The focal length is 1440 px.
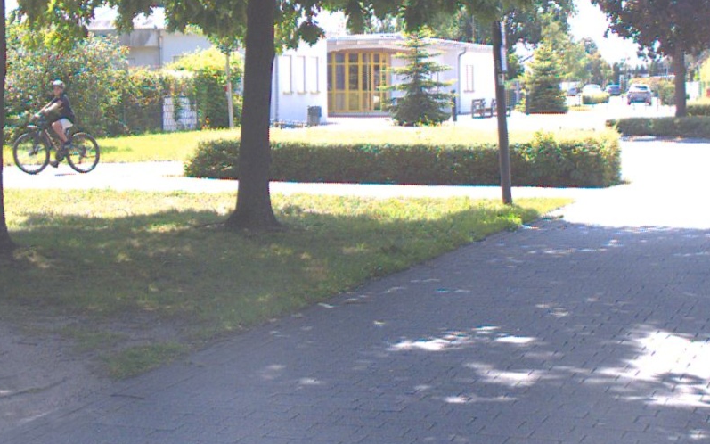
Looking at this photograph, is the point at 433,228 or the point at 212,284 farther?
the point at 433,228

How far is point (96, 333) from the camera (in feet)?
31.6

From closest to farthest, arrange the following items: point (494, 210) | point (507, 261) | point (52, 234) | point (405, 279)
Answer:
point (405, 279) < point (507, 261) < point (52, 234) < point (494, 210)

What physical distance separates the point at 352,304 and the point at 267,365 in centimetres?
234

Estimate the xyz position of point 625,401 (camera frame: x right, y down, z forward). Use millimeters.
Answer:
(1365, 864, 7504)

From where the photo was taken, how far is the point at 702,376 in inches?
320

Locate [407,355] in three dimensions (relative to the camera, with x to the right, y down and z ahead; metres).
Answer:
(0.32, 0.78, 8.95)

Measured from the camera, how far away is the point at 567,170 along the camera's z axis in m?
23.9

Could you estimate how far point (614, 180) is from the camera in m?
24.1

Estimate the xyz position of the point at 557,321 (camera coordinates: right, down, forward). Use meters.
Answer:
(1.37, 0.64, 10.05)

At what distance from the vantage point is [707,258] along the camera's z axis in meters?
13.3

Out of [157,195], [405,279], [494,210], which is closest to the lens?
[405,279]

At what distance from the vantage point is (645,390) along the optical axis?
779 centimetres

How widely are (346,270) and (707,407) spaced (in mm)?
5482

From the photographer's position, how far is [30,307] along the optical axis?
10.7 metres

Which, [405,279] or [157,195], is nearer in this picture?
[405,279]

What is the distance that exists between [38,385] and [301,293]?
11.6ft

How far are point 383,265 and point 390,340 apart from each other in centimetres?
345

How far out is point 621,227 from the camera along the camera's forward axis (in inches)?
662

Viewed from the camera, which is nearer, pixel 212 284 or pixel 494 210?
pixel 212 284

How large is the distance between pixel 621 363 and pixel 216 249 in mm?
6185

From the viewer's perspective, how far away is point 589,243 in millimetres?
14700

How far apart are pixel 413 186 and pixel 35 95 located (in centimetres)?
1270
